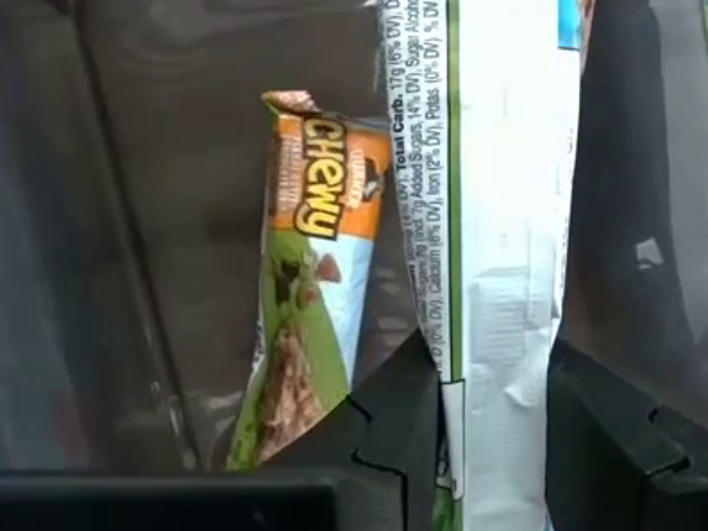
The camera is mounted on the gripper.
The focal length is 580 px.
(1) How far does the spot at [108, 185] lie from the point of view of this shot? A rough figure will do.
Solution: 171 millimetres.
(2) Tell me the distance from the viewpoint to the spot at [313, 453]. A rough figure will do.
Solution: 64 millimetres.
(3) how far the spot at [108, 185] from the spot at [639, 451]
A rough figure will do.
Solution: 155 millimetres.
